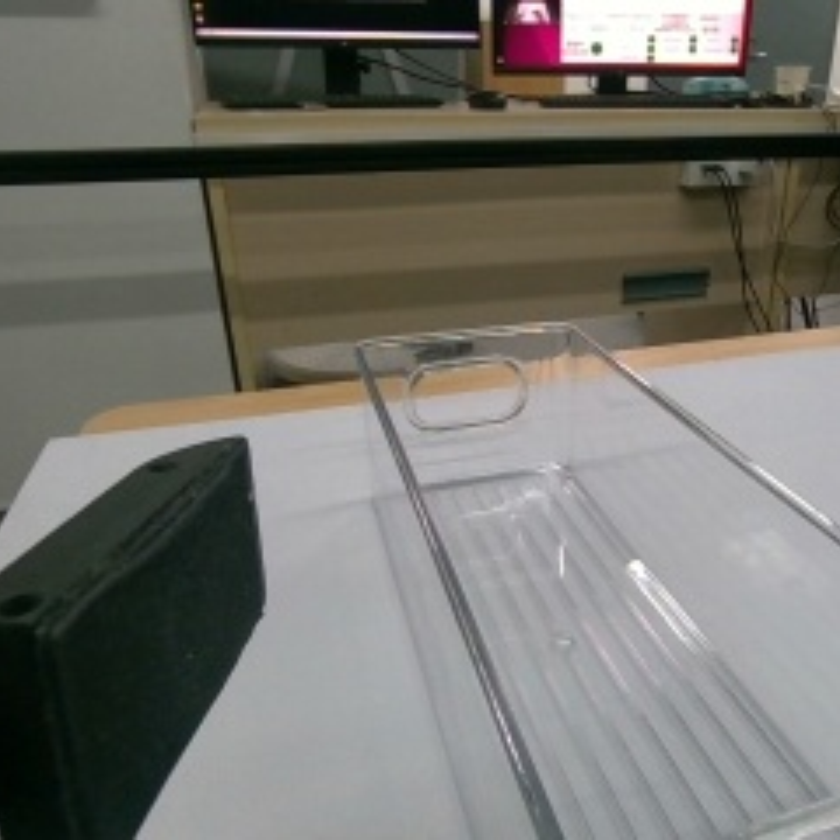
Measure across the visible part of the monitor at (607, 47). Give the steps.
True size ≈ 59.6 cm
Endpoints: (495, 47), (747, 47)
Size in the image = 747 − 495 = 252 px
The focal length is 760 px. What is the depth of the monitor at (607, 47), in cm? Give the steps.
Distance from the camera = focal length × true size / size in the image = 760 × 59.6 / 252 = 179.7 cm
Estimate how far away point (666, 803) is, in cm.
20.1
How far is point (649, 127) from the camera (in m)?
1.44
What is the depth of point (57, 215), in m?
1.24
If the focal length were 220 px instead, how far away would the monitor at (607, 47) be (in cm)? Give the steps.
Distance from the camera = focal length × true size / size in the image = 220 × 59.6 / 252 = 52.0 cm
